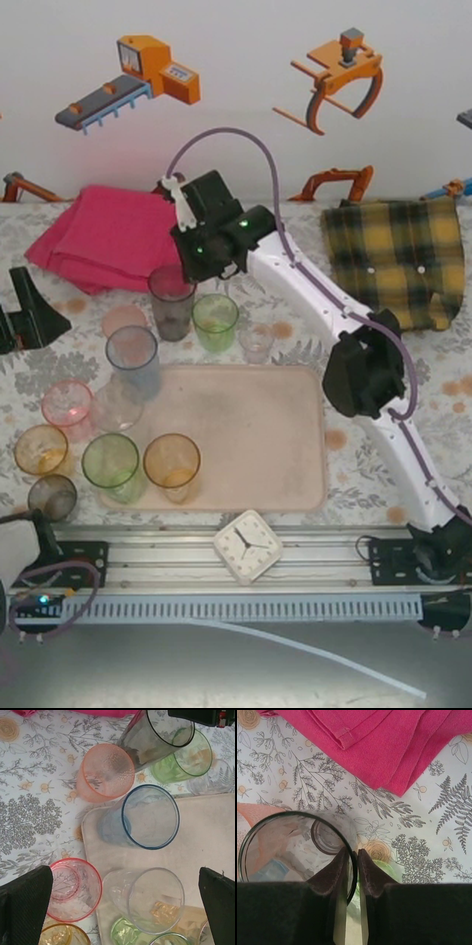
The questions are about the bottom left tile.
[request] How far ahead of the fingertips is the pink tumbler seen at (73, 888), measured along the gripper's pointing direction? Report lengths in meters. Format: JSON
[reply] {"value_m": 0.113}
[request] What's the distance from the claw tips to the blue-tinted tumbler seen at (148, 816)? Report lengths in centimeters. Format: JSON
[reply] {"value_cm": 21.9}
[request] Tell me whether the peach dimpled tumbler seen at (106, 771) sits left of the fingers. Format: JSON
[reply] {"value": true}
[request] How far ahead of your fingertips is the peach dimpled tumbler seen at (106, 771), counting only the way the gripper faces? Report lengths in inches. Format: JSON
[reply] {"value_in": 10.8}
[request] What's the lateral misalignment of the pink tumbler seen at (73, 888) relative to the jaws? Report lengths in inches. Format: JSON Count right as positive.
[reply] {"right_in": -3.3}
